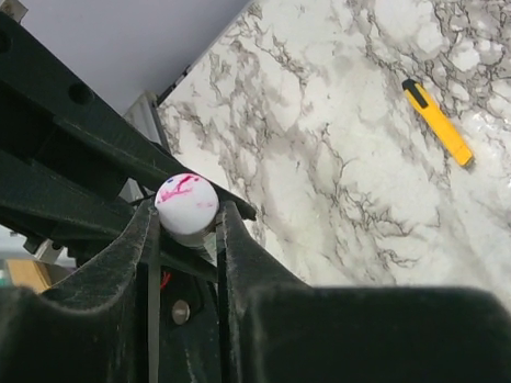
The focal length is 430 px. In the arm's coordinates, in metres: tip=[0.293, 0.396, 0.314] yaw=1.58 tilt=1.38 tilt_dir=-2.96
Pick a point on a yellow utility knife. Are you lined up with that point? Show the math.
Yellow utility knife: pixel (422, 102)
Going straight down, the gripper lands at: (195, 208)
Gap right in the image ≈ 0.013 m
Gap up in the image ≈ 0.167 m
Image right, in the arm's axes = (cos(yaw), sin(yaw)) = (cos(1.58), sin(1.58)) = (-0.009, 1.000)
Image up, in the arm's axes = (-sin(yaw), cos(yaw)) = (-1.000, -0.009)
Move = gap right × image right + gap up × image up = 0.013 × (-0.009, 1.000) + 0.167 × (-1.000, -0.009) = (-0.167, 0.011) m
New position = tip + move = (0.293, 0.396) + (-0.167, 0.011) = (0.126, 0.407) m
Distance to move = √((-0.167)² + 0.011²) = 0.167 m
Lined up (within 0.02 m)? 0.167 ≥ 0.02, so no
